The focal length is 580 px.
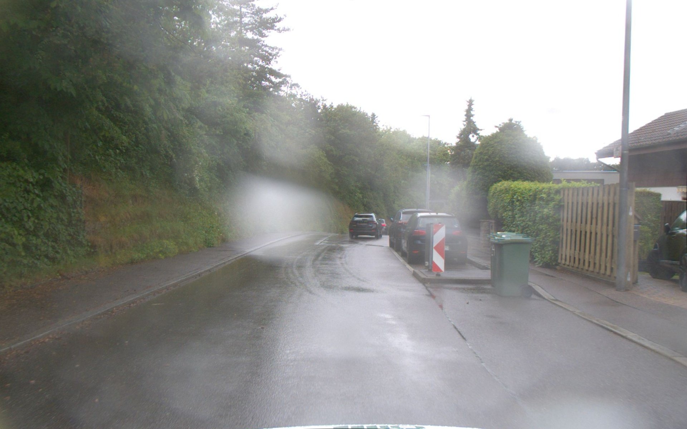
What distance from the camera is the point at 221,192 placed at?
85.6ft

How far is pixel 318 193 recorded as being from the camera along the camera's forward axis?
63.6m

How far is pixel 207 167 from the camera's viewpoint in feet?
74.9

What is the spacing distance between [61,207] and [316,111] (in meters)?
58.8

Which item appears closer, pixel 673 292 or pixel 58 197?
pixel 673 292

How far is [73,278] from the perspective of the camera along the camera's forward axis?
10.9 m

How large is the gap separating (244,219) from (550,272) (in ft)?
59.4

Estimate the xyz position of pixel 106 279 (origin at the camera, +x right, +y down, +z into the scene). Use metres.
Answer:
(-4.68, 1.26, 11.14)

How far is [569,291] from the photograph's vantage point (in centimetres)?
1057

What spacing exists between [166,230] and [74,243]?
430 centimetres

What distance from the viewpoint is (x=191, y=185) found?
69.1 ft

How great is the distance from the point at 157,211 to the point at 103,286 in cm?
628

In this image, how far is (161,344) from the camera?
666cm

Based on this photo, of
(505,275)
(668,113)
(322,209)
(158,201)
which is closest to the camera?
(505,275)

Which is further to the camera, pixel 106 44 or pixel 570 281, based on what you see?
pixel 570 281

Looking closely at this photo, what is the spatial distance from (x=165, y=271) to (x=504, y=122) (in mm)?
15233

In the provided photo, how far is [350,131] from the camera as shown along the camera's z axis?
72.9 meters

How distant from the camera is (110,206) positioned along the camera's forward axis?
14.0 meters

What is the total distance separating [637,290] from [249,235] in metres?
20.4

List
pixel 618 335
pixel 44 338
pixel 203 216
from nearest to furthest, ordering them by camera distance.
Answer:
pixel 44 338 → pixel 618 335 → pixel 203 216

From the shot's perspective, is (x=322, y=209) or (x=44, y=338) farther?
(x=322, y=209)

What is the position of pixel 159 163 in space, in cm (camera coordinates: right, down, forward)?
(-577, -136, 1756)

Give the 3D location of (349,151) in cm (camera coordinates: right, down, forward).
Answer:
(-1, -711, 7264)
